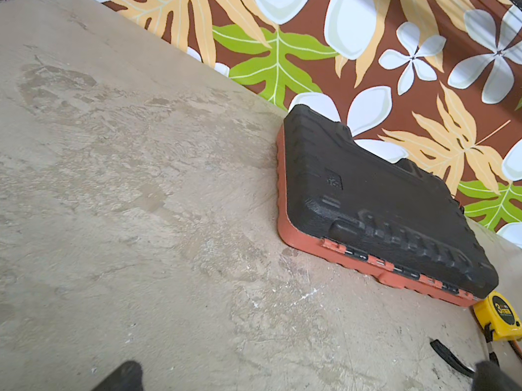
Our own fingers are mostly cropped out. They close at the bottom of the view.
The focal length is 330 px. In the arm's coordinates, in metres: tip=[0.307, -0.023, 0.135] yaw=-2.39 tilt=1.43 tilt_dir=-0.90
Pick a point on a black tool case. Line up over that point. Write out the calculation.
Black tool case: pixel (373, 215)
Going straight down, the gripper lands: below the image
Gap right in the image ≈ 0.113 m
Gap up in the image ≈ 0.201 m
Image right, in the arm's axes = (cos(yaw), sin(yaw)) = (cos(-2.39), sin(-2.39)) = (-0.731, -0.683)
Image up, in the arm's axes = (-sin(yaw), cos(yaw)) = (0.683, -0.731)
Move = gap right × image right + gap up × image up = 0.113 × (-0.731, -0.683) + 0.201 × (0.683, -0.731) = (0.055, -0.224) m
Goal = tip + move = (0.307, -0.023) + (0.055, -0.224) = (0.362, -0.247) m
Length of the move = √(0.055² + (-0.224)²) = 0.231 m
Lined up already (within 0.02 m)? 0.231 ≥ 0.02, so no
